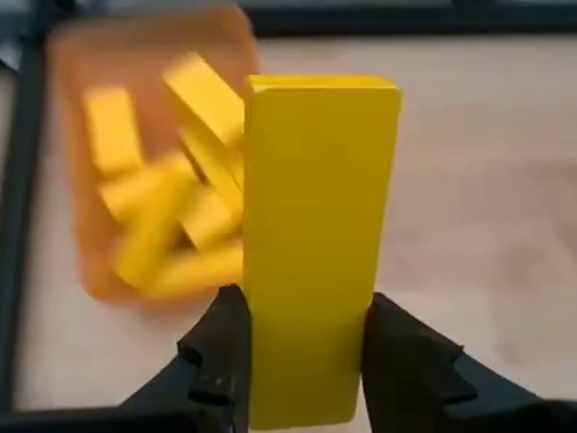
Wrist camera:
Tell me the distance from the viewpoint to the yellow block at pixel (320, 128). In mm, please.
The depth is 80 mm.
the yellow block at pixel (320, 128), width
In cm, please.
It measures about 2.5 cm.
